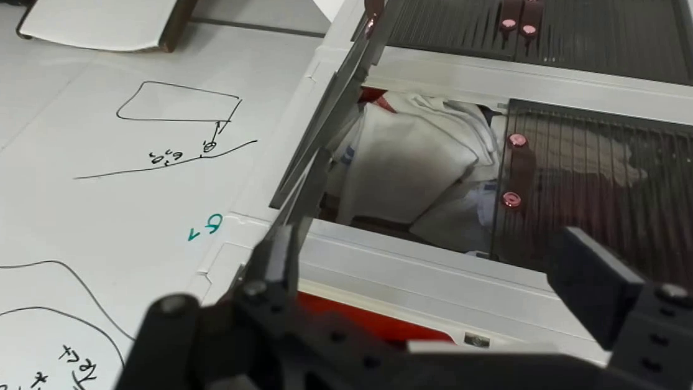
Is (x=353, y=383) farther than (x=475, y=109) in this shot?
No

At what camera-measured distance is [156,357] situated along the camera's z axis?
3.55 inches

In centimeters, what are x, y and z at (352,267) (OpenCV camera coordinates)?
(0.4, 6.0, 37.8)

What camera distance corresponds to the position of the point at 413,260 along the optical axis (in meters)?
0.373

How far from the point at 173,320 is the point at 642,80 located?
0.570 meters

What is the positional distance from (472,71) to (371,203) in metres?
0.202

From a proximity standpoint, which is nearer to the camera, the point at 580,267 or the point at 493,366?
the point at 493,366

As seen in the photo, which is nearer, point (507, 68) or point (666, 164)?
point (666, 164)

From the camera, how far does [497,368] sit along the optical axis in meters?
0.093

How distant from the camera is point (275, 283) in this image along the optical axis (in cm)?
12.1

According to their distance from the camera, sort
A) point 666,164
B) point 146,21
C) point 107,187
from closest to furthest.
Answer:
point 666,164 → point 107,187 → point 146,21

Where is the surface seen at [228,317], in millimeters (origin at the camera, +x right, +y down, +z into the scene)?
(-29, 30, 112)

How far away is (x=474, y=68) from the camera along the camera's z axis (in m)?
0.544

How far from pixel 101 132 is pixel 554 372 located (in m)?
1.021

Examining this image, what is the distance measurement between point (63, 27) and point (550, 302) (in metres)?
1.247

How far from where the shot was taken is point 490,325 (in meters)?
0.341

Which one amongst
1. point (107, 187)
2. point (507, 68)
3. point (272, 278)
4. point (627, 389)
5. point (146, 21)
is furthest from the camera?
point (146, 21)

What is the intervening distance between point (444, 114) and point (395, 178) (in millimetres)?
101

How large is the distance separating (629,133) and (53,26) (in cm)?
125.8

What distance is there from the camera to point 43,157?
91.3cm

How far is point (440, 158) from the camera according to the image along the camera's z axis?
0.549m

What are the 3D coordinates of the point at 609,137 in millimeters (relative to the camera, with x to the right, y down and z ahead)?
(271, -60, 477)

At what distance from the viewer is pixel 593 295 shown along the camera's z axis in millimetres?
137
